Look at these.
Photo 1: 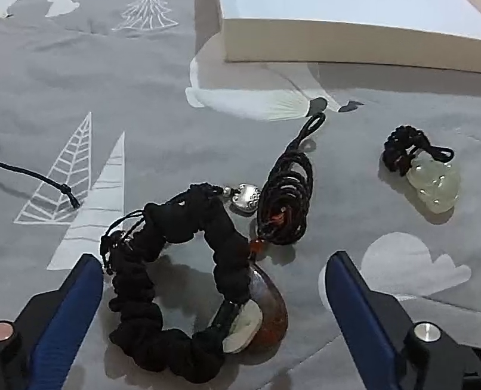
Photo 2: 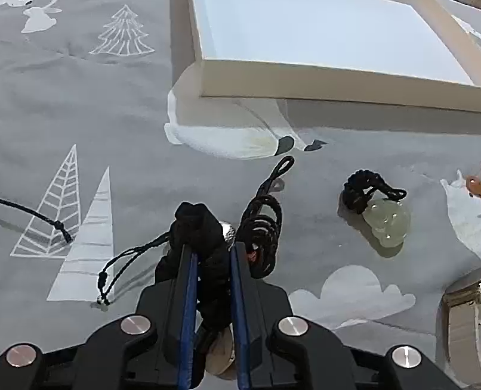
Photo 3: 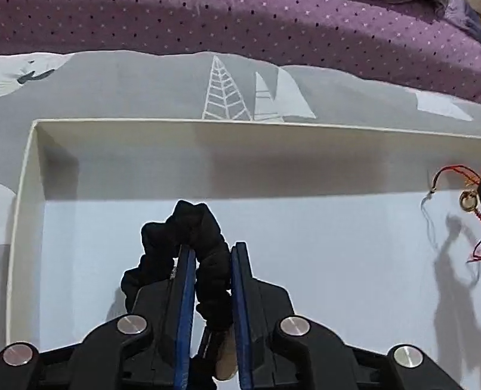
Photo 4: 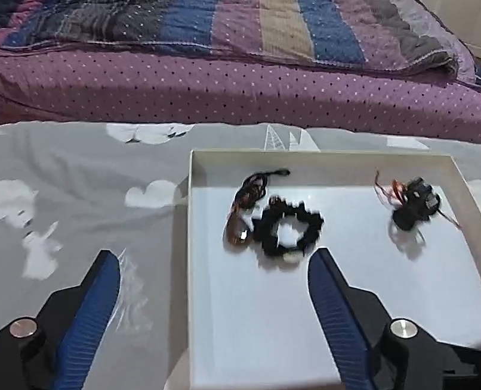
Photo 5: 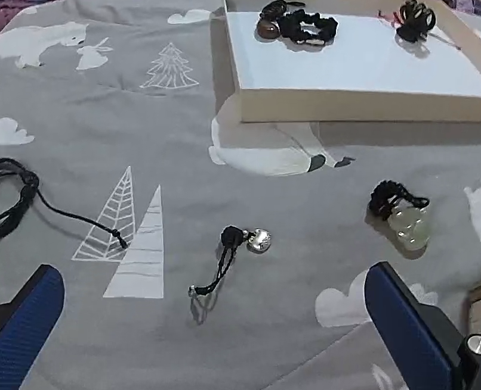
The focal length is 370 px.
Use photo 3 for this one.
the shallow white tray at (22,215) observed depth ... 12.9 cm
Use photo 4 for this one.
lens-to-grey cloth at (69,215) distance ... 35.0 cm
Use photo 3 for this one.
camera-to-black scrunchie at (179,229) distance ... 12.9 cm
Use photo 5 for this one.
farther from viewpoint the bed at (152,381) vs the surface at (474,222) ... the surface at (474,222)
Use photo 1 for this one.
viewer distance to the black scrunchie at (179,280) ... 15.5 cm
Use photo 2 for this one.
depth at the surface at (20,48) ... 25.9 cm
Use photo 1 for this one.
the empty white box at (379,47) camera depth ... 23.3 cm
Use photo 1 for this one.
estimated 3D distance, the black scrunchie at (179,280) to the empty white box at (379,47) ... 20.3 cm
